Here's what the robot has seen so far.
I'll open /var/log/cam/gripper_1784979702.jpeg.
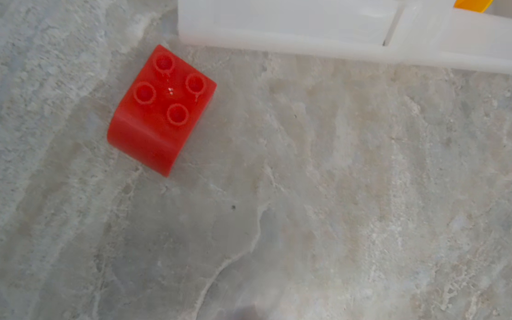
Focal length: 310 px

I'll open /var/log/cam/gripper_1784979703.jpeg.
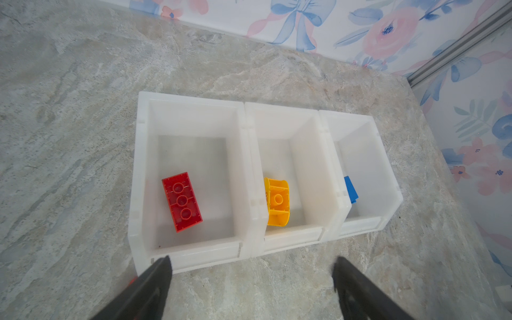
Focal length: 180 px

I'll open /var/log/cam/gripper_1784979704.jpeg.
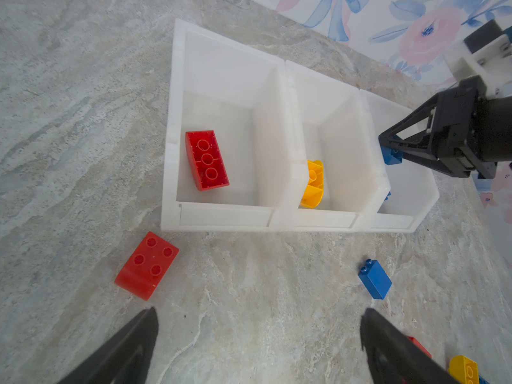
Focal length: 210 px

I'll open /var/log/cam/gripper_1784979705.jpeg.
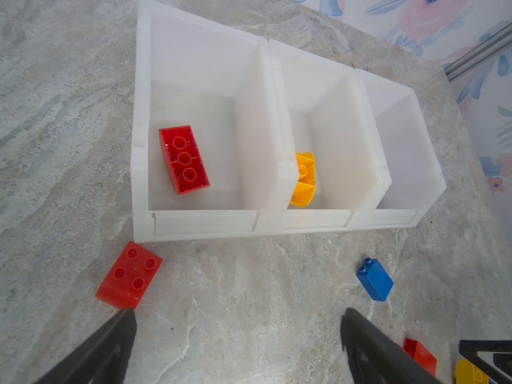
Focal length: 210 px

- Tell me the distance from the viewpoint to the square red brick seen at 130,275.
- Approximately 0.163 m.
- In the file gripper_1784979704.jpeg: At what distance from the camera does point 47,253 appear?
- Approximately 0.178 m.
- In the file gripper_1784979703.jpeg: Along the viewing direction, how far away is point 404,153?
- Approximately 0.450 m.
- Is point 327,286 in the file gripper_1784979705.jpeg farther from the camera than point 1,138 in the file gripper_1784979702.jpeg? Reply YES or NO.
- YES.
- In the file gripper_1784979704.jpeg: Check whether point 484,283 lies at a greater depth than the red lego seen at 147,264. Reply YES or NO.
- YES.
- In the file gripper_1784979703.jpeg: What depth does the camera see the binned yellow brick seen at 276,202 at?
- Approximately 0.244 m.
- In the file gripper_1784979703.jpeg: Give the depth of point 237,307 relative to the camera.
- Approximately 0.228 m.
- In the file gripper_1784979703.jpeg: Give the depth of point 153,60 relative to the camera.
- Approximately 0.304 m.
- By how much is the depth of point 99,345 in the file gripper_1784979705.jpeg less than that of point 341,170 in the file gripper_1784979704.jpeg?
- 0.242 m.
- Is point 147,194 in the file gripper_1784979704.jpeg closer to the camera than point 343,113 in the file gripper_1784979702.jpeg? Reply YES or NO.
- NO.
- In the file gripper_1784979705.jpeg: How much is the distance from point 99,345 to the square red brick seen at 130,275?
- Approximately 0.110 m.
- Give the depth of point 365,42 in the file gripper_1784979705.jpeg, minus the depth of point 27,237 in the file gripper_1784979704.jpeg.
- 0.311 m.
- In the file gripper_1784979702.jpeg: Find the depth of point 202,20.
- Approximately 0.138 m.
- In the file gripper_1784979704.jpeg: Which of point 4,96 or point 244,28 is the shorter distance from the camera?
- Point 4,96.
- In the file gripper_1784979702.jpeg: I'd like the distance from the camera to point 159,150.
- Approximately 0.146 m.
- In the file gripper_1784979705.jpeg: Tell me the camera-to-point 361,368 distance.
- Approximately 0.083 m.
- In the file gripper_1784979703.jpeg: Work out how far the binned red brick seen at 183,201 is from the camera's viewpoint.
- Approximately 0.229 m.
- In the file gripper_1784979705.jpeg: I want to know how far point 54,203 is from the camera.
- Approximately 0.169 m.
